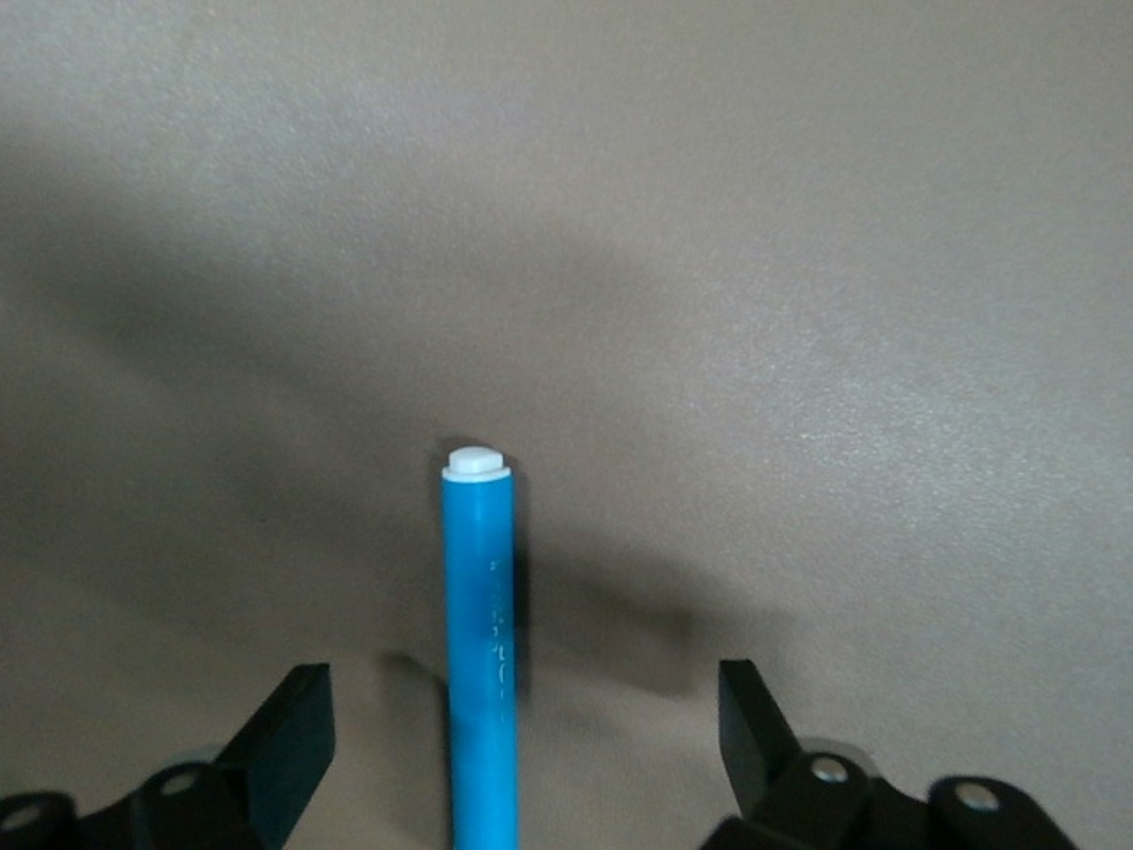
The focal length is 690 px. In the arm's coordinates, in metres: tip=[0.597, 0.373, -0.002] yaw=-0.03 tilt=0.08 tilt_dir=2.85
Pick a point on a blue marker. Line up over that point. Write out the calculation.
Blue marker: at (482, 640)
Spot straight below the gripper: (525, 677)
Gap right in the picture ≈ -0.006 m
Gap up in the picture ≈ 0.018 m
Picture right, in the arm's axes = (cos(yaw), sin(yaw)) = (cos(-0.03), sin(-0.03)) = (1.000, -0.030)
Picture up, in the arm's axes = (-sin(yaw), cos(yaw)) = (0.030, 1.000)
Move = gap right × picture right + gap up × picture up = -0.006 × (1.000, -0.030) + 0.018 × (0.030, 1.000) = (-0.005, 0.018) m
Goal = tip + move = (0.597, 0.373) + (-0.005, 0.018) = (0.592, 0.391) m
Length of the move = √((-0.005)² + 0.018²) = 0.019 m
Lined up before moving (within 0.02 m)? 0.019 < 0.02, so yes
